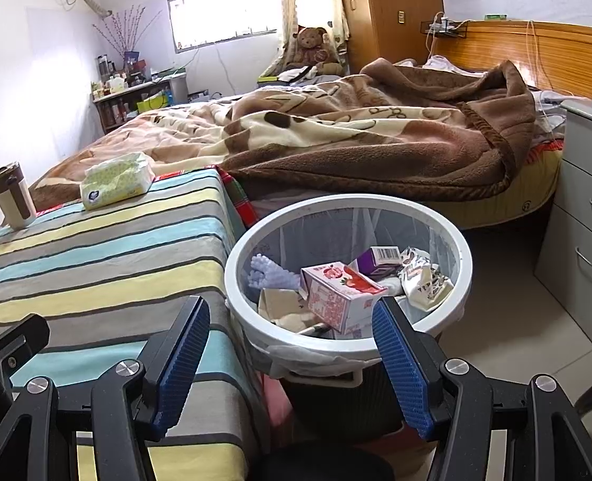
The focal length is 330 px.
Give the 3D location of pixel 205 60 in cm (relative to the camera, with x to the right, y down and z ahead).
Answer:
(-77.4, -154.2, 241.3)

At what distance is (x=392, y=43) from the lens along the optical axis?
174.5cm

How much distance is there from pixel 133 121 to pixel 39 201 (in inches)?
36.27

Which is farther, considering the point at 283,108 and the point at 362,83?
the point at 362,83

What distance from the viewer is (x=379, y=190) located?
0.631 meters

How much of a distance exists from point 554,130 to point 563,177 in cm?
15.9

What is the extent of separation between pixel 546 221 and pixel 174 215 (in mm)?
1039

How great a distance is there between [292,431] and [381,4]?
2.190 m

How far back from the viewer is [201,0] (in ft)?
6.967

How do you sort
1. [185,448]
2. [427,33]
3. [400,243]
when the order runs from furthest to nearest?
[427,33] → [400,243] → [185,448]

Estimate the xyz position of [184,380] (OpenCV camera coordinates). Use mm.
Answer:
(-33, 42, 88)

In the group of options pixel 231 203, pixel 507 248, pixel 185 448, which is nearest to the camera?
pixel 185 448

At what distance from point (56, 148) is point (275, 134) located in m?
1.742

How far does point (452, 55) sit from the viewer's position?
154.9cm

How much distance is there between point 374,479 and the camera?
224 mm

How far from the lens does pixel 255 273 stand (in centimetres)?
32.9

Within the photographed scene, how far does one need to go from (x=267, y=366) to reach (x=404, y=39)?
2.153m

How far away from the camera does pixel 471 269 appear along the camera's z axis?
10.00 inches

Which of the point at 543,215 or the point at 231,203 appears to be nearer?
the point at 231,203

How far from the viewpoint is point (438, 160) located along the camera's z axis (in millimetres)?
644

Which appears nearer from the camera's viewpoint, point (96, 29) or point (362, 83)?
point (362, 83)

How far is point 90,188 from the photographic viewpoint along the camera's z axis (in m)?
0.506

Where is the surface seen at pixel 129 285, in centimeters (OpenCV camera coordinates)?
(-17.7, 5.0, 31.5)
